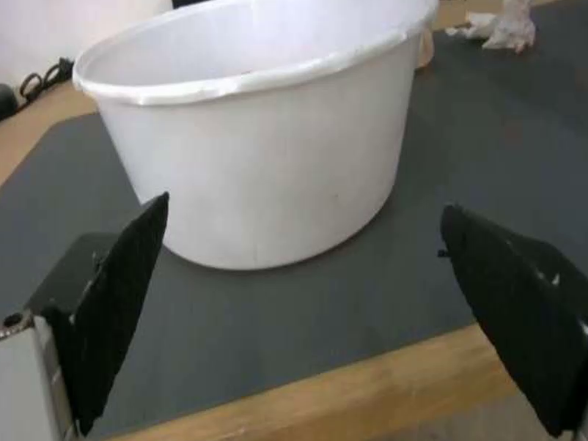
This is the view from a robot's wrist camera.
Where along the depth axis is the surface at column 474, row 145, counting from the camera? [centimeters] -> Estimated at 27.5 centimeters.
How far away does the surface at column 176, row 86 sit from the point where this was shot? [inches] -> Somewhere near 5.6 inches.
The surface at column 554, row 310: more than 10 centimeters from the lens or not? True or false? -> False
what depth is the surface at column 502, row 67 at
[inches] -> It's about 14.9 inches away.
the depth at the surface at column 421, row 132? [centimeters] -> It's 29.9 centimeters away.
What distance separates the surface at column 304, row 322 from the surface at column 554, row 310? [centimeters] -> Somewhere around 11.2 centimeters.
